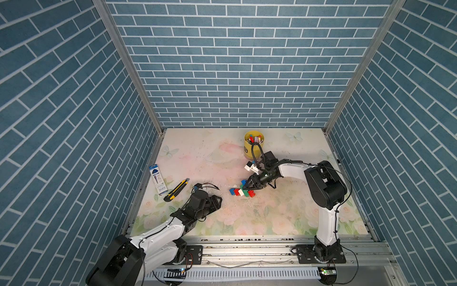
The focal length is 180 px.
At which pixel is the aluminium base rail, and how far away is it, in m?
(225, 257), 0.752 m
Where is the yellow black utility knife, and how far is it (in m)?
(171, 195), 0.908 m
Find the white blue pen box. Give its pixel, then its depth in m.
(159, 182), 0.959 m
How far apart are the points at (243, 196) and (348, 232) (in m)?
0.519
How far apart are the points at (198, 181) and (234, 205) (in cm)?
24.4
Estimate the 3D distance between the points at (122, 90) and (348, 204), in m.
1.282
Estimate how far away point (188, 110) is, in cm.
114.2
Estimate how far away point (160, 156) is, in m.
1.095
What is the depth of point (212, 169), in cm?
103.4
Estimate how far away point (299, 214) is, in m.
0.868
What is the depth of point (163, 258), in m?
0.572
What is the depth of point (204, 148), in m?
1.133
